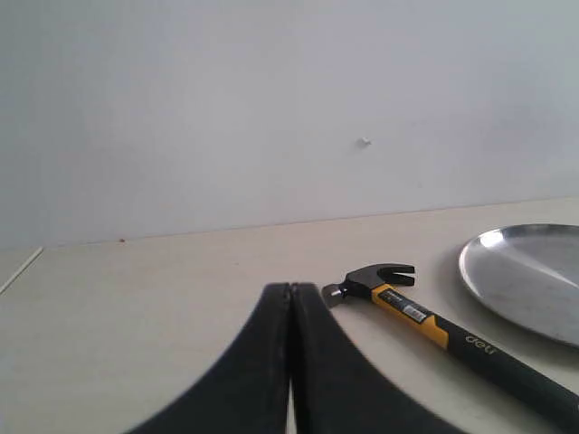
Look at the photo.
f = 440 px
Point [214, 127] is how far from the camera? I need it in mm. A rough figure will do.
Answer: Depth: 643 mm.
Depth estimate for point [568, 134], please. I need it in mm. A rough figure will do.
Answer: Depth: 671 mm.
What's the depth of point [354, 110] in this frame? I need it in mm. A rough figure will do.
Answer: Around 641 mm.
